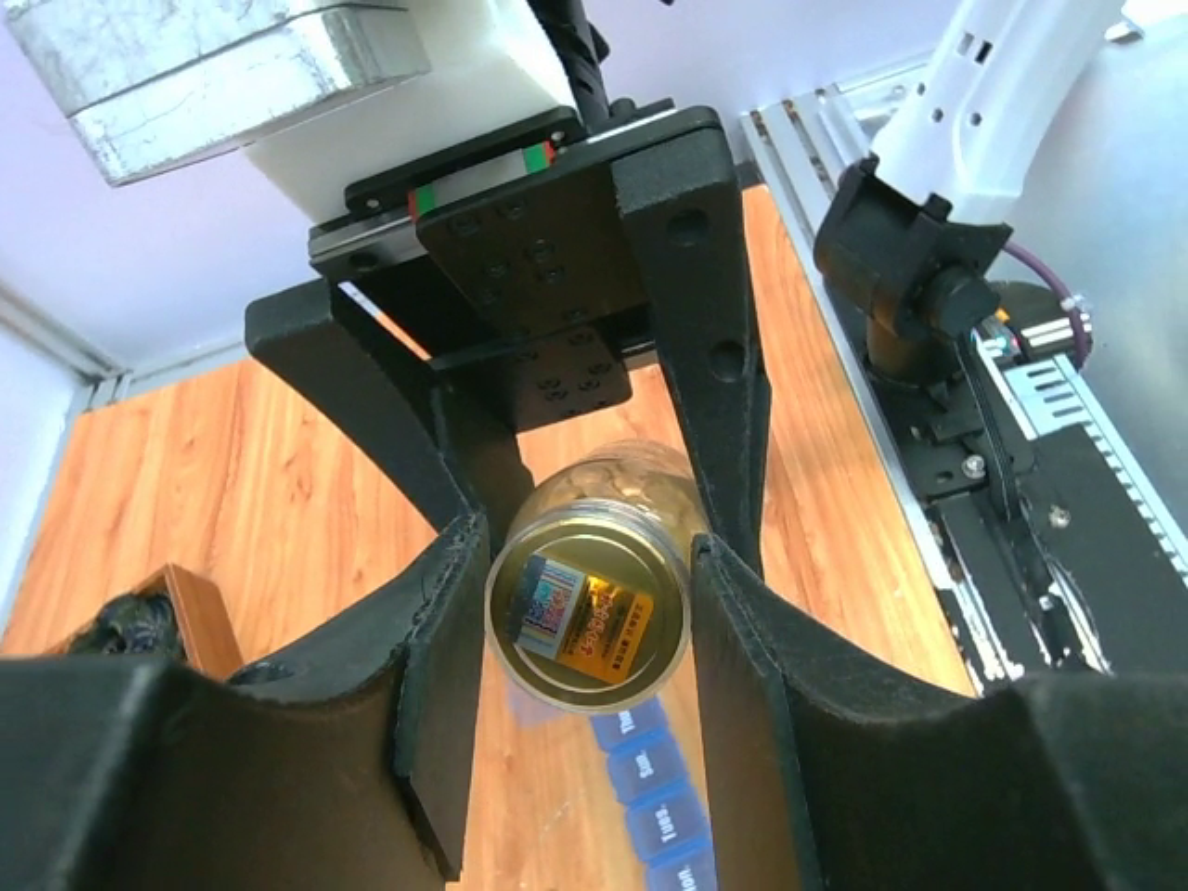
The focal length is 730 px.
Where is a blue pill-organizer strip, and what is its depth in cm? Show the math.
Position in the image: (645, 765)
Opposite edges: (626, 813), (694, 790)
Size in pixels = sqrt((694 - 626)**2 + (813 - 790)**2) = 72 px
Actual size ~ 3.8 cm
Depth = focal length * actual size / size in pixels = 730 * 3.8 / 72 = 38.5 cm
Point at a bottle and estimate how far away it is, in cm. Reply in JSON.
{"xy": [587, 583], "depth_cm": 13.6}
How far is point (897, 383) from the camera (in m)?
0.459
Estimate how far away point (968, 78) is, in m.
0.318
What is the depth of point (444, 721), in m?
0.073
